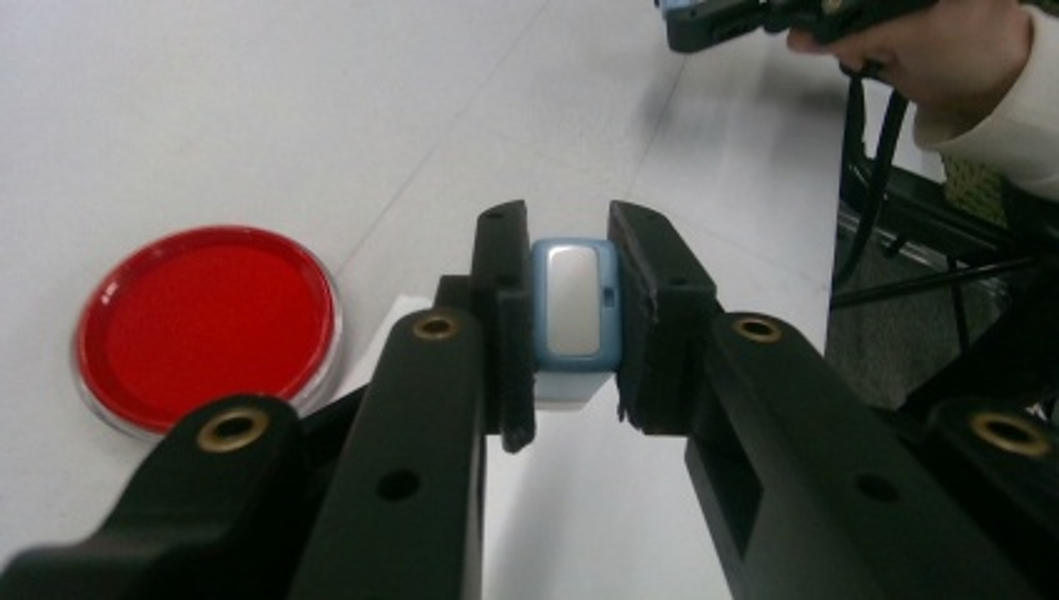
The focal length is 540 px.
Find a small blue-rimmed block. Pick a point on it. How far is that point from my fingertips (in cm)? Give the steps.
Where the fingertips would meet: at (553, 276), depth ≈ 10.8 cm
Small blue-rimmed block: at (575, 263), depth ≈ 10.3 cm
Ahead = object depth - fingertip depth = 10.3 - 10.8 = -0.5 cm
Right of the fingertips ≈ 0.4 cm
Down from the fingertips ≈ -0.2 cm
Distance = sqrt(ahead^2 + right^2 + down^2) = sqrt((-0.5)^2 + 0.4^2 + (-0.2)^2) = 0.7 cm
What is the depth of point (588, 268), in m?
0.103
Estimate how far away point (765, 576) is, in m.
0.064
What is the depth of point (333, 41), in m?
0.274
